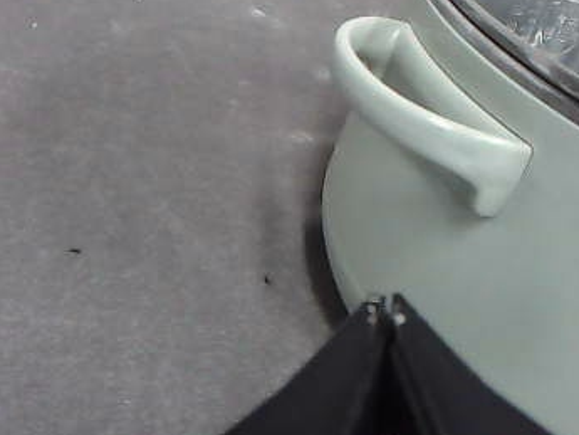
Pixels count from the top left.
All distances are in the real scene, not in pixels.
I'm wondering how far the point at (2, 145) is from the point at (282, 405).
Approx. 284mm
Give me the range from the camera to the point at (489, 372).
Approx. 239mm
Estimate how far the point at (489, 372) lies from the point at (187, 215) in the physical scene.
Approx. 153mm
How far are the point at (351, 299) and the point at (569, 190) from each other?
Approx. 110mm
